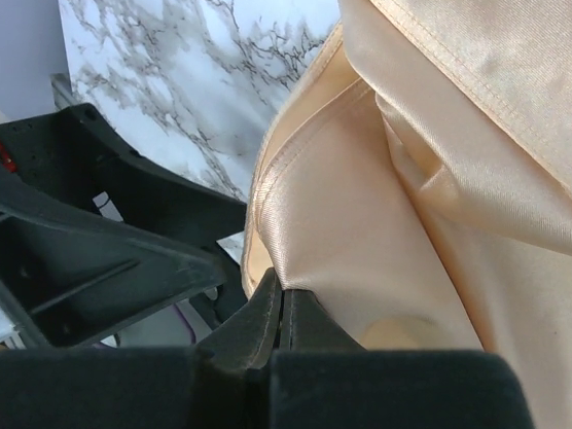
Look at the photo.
Question: Checking: how far is the spot at pixel (28, 302) from my camera right now (m)?
Answer: 0.168 metres

Question: Find the depth of the spot at pixel (115, 245). Answer in m.
Answer: 0.166 metres

Question: Order the spot at pixel (318, 324) and the spot at pixel (21, 321) by distance to the camera: which is closest?
Answer: The spot at pixel (318, 324)

Question: What's the distance from my viewpoint to the spot at pixel (276, 328) (m)?
Answer: 0.089 metres

Question: distance from camera to the spot at pixel (516, 194) (m)?
Answer: 0.131 metres

Question: Estimate the camera's range to the spot at pixel (321, 2). Answer in m.
Answer: 0.220 metres

